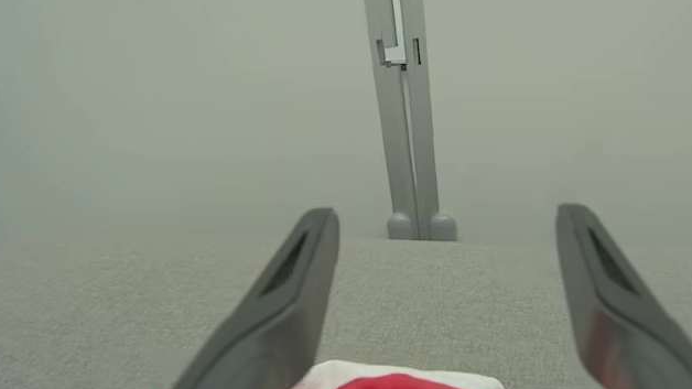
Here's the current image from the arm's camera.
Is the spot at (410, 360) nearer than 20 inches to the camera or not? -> Yes
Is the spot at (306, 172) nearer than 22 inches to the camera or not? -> No
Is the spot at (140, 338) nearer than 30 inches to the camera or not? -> Yes
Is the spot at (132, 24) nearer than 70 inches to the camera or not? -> Yes
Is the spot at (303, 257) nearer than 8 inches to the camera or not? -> Yes
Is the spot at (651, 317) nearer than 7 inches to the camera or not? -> Yes
